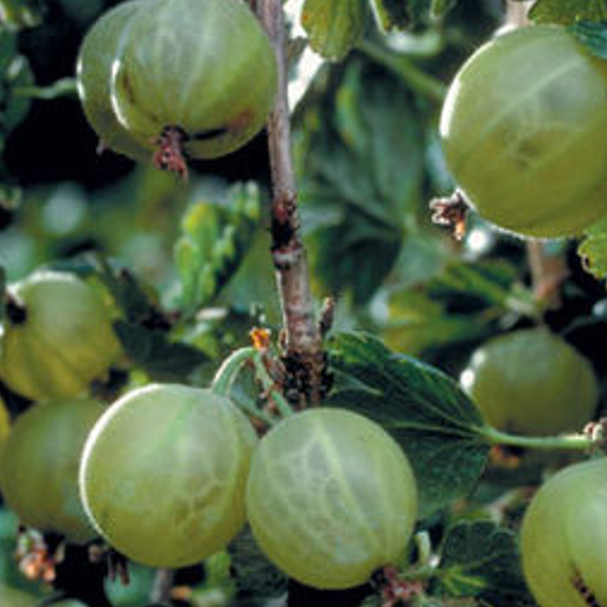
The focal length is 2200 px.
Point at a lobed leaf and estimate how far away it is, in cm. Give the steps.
Pixel: (413, 413)
Endpoints: (337, 334), (476, 481)
Size in the image = sqrt((476 - 337)**2 + (481 - 334)**2) = 202 px
Actual size ~ 2.3 cm
Distance from the camera = focal length * actual size / size in the image = 2200 * 2.3 / 202 = 25.0 cm
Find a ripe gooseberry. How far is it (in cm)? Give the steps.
Pixel: (536, 133)
Endpoints: (505, 32), (567, 233)
Size in the image = sqrt((567 - 505)**2 + (233 - 32)**2) = 210 px
Actual size ~ 2.3 cm
Distance from the camera = focal length * actual size / size in the image = 2200 * 2.3 / 210 = 24.1 cm
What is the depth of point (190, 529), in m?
0.235
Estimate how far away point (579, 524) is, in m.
0.226
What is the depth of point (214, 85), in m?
0.232
